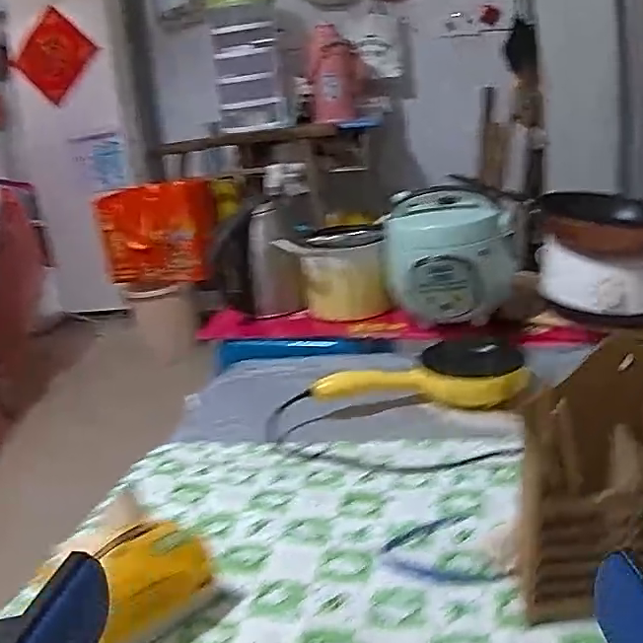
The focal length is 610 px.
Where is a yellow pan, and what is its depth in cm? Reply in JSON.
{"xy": [458, 371], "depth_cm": 77.0}
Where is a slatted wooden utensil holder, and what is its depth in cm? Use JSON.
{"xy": [584, 514], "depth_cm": 36.5}
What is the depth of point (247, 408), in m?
0.83
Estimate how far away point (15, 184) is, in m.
2.51
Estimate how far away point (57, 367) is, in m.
2.20
